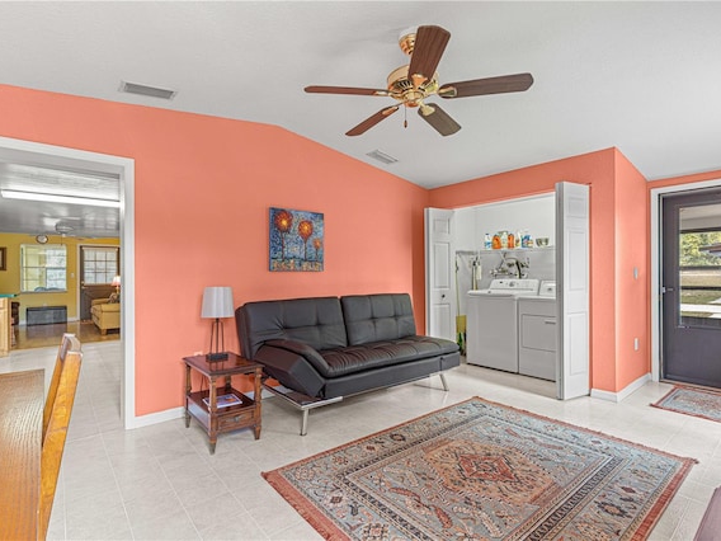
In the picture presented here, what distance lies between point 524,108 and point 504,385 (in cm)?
280

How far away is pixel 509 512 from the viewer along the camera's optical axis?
202 cm

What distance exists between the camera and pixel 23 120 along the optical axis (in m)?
2.68

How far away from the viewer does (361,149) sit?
4324mm

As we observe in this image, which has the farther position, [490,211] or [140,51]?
[490,211]

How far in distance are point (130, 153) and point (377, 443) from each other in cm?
295

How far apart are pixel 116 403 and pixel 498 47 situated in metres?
4.26

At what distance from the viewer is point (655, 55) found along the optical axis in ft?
7.79

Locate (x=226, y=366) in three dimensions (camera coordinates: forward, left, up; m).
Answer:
(2.88, 1.00, -0.71)

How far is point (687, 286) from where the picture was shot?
4402 millimetres

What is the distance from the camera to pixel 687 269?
4395 mm

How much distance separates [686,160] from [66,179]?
266 inches

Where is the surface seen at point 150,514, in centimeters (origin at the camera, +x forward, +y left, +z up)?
(198, 108, -125)

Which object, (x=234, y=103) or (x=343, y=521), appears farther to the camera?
(x=234, y=103)

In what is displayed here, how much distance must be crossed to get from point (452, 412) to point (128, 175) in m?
3.34

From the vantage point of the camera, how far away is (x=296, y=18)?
2156 mm

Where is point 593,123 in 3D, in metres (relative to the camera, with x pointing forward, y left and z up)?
(3.31, -1.97, 1.24)

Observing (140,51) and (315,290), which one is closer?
(140,51)

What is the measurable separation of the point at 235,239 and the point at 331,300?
113 centimetres

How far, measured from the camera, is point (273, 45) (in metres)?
2.40

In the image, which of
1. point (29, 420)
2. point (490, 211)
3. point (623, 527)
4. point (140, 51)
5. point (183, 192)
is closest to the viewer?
point (29, 420)

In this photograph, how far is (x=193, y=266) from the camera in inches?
134

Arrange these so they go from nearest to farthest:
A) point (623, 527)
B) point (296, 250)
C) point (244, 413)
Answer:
point (623, 527)
point (244, 413)
point (296, 250)
